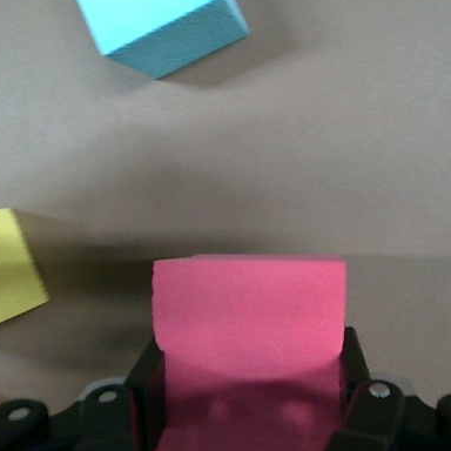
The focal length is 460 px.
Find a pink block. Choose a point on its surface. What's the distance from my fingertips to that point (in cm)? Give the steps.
Where the fingertips would meet: pixel (255, 348), depth ≈ 16.4 cm
Pink block: pixel (248, 324), depth ≈ 13.5 cm
Forward = object depth - fingertip depth = 13.5 - 16.4 = -2.9 cm
Right of the fingertips ≈ 0.0 cm
Down from the fingertips ≈ -1.7 cm
Total distance = √(forward² + right² + down²) = √((-2.9)² + 0.0² + (-1.7)²) = 3.4 cm
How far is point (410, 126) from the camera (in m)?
0.238
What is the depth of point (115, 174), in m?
0.259
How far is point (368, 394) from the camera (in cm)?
11.3
